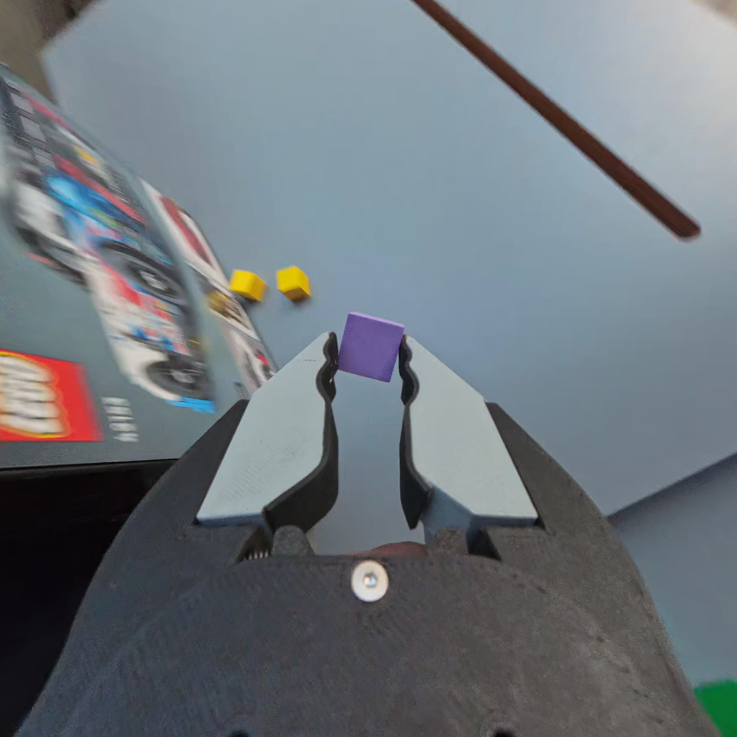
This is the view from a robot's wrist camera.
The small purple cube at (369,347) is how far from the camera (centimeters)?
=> 13.3cm
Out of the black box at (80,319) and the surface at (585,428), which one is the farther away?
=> The surface at (585,428)
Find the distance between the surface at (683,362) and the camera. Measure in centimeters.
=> 25.7cm
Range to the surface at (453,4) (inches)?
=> 15.6in
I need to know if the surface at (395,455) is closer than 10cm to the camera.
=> No
